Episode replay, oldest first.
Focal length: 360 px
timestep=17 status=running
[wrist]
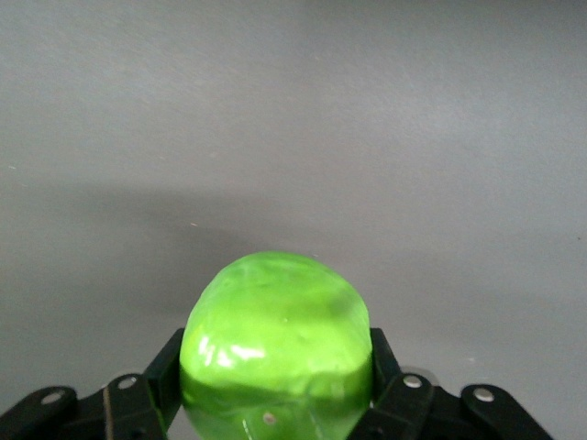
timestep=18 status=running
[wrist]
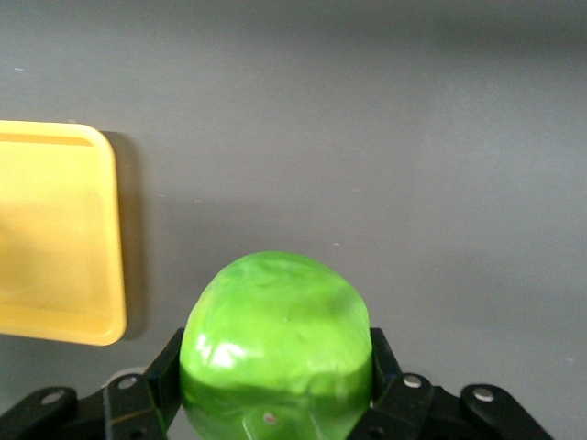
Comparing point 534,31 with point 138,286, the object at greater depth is point 138,286.
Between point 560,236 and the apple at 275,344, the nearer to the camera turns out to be the apple at 275,344.
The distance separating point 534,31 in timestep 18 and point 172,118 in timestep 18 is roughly 37.1 centimetres.
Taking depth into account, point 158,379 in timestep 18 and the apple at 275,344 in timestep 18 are 4.2 centimetres apart.
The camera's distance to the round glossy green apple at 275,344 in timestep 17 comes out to 11.7 centimetres.
